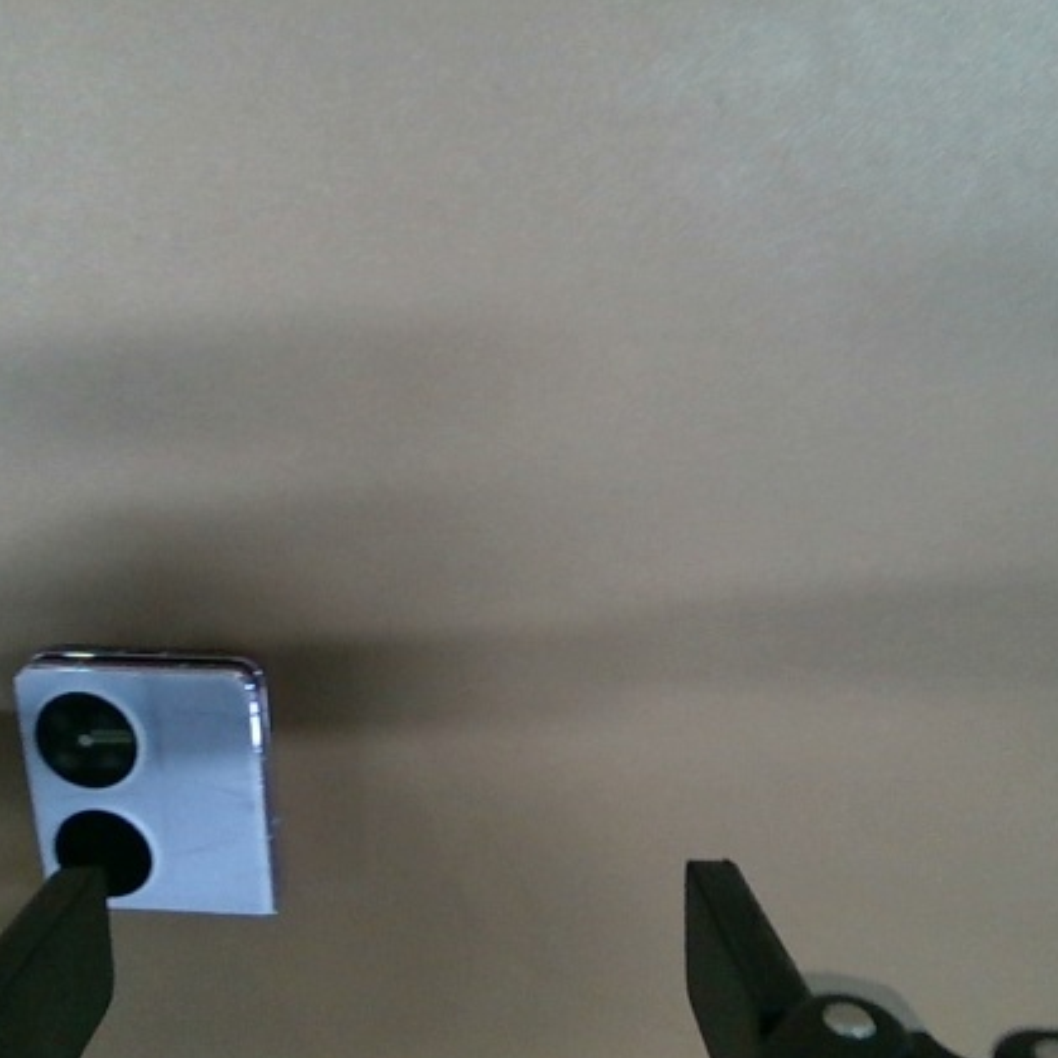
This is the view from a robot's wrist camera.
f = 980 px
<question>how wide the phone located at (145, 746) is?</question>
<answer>7.2 cm</answer>
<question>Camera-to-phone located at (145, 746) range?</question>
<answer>28.6 cm</answer>
